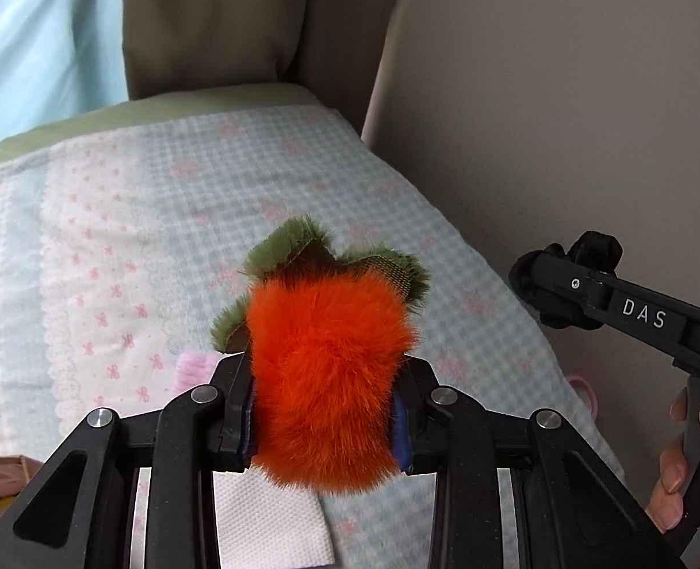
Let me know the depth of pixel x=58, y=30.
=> 44.1cm.
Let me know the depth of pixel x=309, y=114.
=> 60.2cm.
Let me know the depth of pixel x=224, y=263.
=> 39.0cm.
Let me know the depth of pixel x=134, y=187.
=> 41.7cm.
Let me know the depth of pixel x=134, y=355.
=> 30.7cm.
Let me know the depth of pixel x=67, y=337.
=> 29.0cm.
